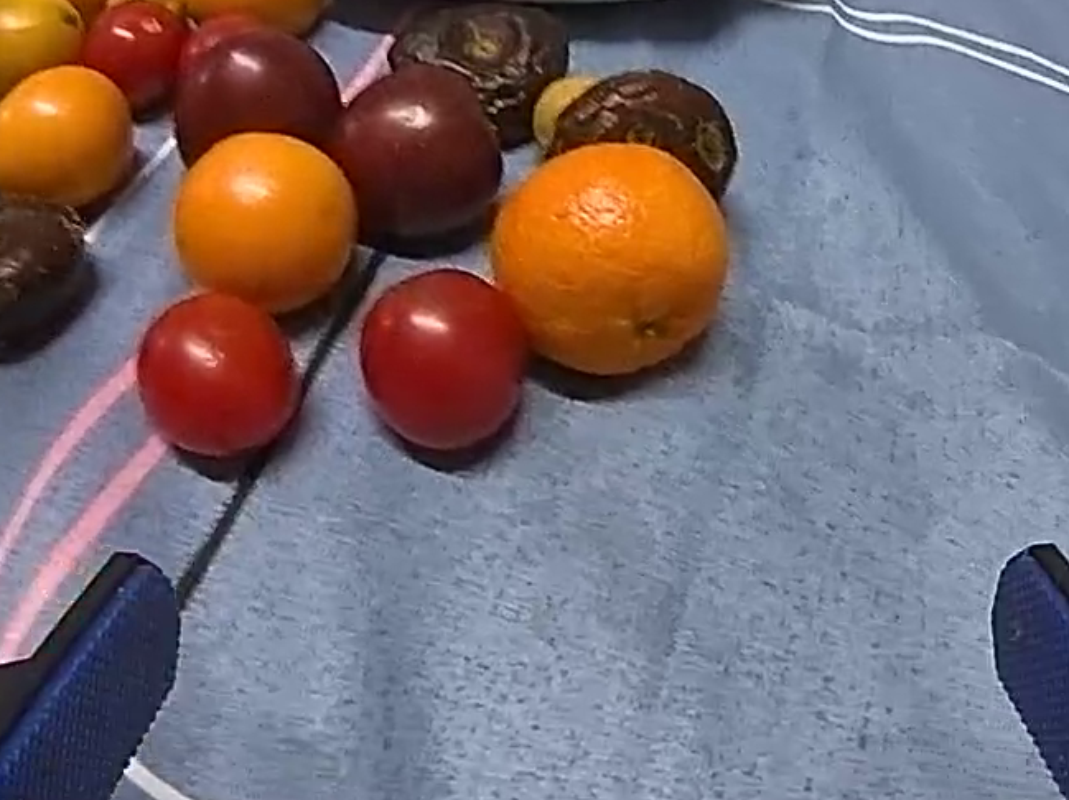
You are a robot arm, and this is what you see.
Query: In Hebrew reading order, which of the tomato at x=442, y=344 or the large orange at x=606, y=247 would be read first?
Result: The large orange
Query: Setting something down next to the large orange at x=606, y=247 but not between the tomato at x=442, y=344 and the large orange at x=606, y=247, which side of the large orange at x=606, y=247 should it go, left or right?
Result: Right
